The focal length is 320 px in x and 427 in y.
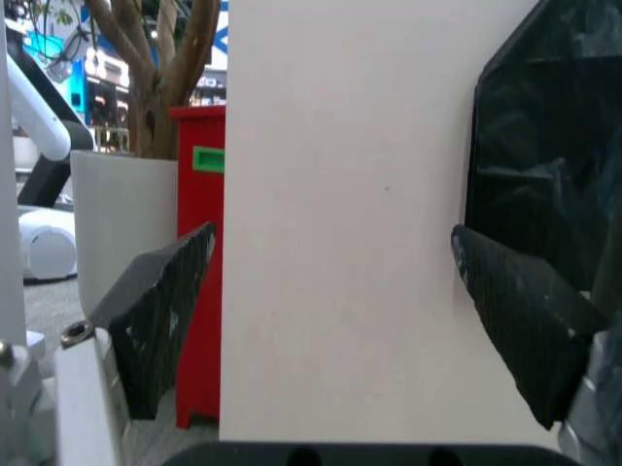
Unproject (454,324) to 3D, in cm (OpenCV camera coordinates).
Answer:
(23.7, 10.9, 51.6)

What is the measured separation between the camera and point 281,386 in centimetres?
57.2

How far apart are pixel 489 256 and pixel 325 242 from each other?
0.43 m

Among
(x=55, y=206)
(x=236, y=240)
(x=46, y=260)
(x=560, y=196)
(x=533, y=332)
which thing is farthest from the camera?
(x=55, y=206)

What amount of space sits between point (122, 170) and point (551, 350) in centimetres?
85.7

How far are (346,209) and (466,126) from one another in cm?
20.5

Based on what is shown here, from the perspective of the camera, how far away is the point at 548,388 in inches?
3.14

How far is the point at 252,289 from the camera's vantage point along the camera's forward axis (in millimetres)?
561

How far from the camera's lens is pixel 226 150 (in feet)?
1.77

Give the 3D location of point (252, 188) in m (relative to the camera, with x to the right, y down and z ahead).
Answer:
(-0.099, -0.060, 0.541)

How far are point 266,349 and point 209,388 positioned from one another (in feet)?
0.92

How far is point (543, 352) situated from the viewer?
8.0 centimetres

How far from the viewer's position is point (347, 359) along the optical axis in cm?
54.9

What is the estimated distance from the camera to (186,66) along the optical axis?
34.99 inches

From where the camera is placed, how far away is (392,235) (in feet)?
1.69

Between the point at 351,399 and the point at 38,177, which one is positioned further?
the point at 38,177

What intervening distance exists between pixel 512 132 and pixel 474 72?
0.09 meters

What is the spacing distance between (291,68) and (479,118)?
0.29 meters

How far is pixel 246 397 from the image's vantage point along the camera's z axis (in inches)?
22.98

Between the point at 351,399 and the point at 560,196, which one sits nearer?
the point at 560,196

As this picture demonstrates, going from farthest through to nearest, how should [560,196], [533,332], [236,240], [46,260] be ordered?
[46,260], [236,240], [560,196], [533,332]

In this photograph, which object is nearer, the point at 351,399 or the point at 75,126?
the point at 351,399

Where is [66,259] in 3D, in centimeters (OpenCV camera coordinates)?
(-115.6, 8.5, 148.3)
